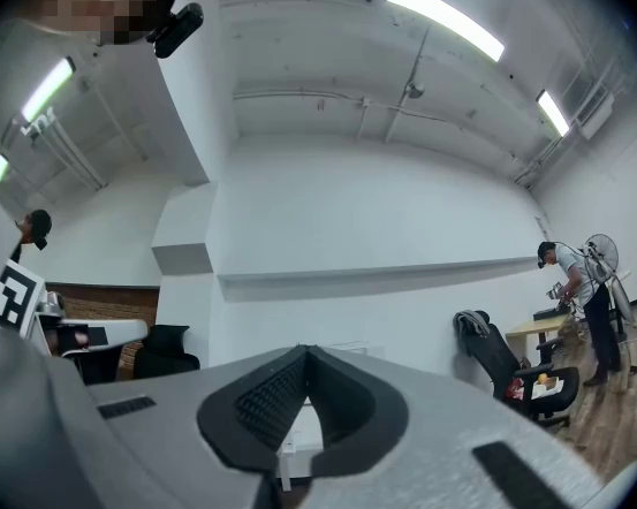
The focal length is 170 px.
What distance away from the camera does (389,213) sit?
1.346 meters

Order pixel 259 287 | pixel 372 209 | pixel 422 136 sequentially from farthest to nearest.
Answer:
pixel 422 136 → pixel 372 209 → pixel 259 287

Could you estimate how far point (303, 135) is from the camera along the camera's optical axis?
5.710 feet

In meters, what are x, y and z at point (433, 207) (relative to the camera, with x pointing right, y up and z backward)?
(1.076, 0.439, -1.454)

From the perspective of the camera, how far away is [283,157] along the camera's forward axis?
153.4cm

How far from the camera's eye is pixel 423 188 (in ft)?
5.106

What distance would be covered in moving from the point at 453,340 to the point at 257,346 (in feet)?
4.789

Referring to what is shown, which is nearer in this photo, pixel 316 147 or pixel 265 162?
pixel 265 162

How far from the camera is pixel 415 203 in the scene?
1442mm

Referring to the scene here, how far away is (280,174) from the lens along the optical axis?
55.80 inches

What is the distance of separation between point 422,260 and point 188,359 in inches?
61.49

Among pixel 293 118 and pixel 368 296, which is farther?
pixel 293 118

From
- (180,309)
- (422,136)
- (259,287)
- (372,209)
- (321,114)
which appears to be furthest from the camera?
(422,136)

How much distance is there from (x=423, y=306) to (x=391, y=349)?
16.55 inches

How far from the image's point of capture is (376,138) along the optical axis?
72.55 inches

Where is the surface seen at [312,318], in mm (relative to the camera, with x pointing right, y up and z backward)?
(-35, -420, -1095)

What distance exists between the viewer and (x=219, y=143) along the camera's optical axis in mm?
1211

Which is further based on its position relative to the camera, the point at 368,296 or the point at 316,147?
the point at 316,147

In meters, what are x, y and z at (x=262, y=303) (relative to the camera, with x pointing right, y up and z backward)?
(-0.378, -0.329, -1.101)

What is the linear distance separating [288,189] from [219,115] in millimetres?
901

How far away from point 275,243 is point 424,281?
1.187 meters

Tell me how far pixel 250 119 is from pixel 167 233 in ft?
4.875

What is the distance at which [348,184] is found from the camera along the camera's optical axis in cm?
143.7
